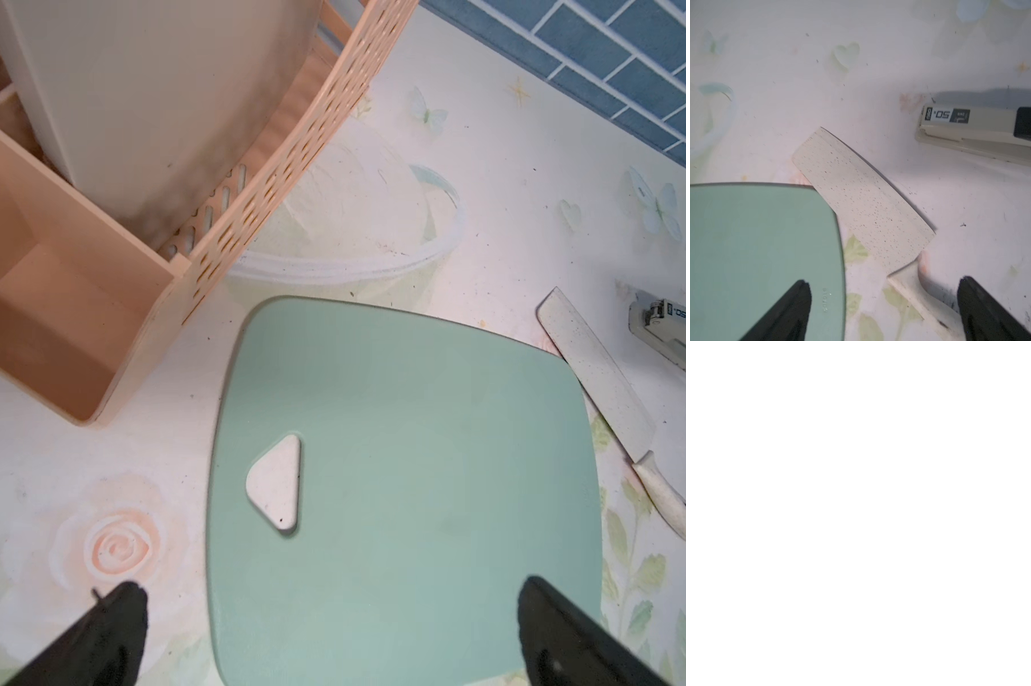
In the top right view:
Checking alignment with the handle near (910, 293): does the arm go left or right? right
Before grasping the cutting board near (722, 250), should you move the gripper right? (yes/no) No
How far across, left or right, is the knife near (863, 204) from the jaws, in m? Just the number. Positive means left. +0.021
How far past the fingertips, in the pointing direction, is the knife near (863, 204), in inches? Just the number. 4.9
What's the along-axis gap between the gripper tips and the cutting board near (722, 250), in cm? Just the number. 11.0
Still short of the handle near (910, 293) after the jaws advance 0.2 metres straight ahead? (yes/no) No
